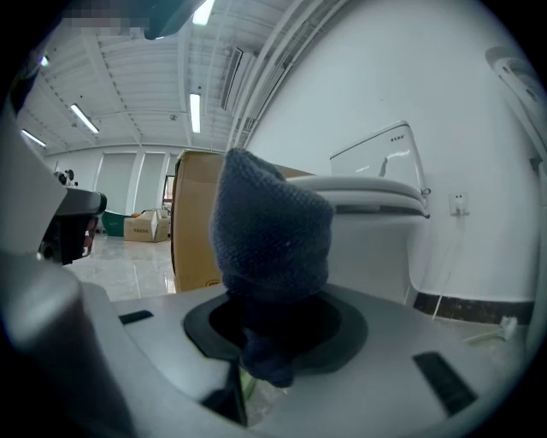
Q1. What's the distance from my viewpoint to the spot at [179, 116]?
A1. 6.9 ft

Q2. Please estimate how far the spot at [268, 144] lies from the spot at [205, 124].
A2. 7.1 ft

Q3. distance from camera to the spot at [268, 144]?
A3. 5.8 ft

Q4. Camera distance of the spot at [375, 119]?
A4. 1.6 ft

Q5. Find the real distance, not the image one, between the spot at [287, 274] and the spot at [179, 116].
A5. 12.4 ft

Q6. Assess if the spot at [270, 109] is at a larger distance from the camera than the spot at [287, 274].
A6. yes

Q7. Estimate the camera's range to the spot at [205, 124].
A7. 8.4 ft

Q8. Quick one: depth of the spot at [196, 109]?
A8. 5.9 ft

